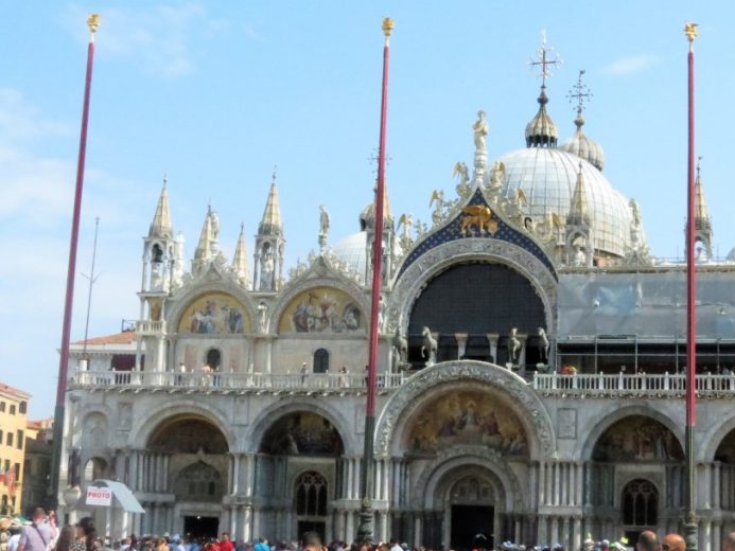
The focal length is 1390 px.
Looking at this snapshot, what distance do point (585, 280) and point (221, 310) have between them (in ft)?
46.6

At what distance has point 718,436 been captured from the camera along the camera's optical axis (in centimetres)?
4571

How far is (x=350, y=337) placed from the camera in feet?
171

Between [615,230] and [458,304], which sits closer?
[458,304]

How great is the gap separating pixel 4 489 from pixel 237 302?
31859 millimetres

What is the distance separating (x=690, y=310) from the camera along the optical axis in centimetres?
3451

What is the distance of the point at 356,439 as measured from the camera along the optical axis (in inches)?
1932

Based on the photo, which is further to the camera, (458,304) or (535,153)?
(535,153)

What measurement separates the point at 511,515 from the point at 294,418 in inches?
357

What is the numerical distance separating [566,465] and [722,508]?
546 centimetres

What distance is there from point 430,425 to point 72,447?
13544 mm

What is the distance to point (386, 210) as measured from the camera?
55988 millimetres

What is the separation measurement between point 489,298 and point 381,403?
5.81 metres

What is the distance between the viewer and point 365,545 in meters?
18.9

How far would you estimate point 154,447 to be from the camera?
5247 cm

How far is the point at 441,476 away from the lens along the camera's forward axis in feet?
163

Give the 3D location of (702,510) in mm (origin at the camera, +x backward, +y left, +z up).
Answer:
(-45273, -10976, -7700)

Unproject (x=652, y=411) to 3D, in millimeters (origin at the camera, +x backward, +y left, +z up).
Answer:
(-46581, -9599, -4590)

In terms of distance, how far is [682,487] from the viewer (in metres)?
47.8

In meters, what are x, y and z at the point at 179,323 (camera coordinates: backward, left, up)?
(-54.34, 7.25, -1.87)

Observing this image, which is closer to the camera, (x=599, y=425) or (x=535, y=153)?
(x=599, y=425)
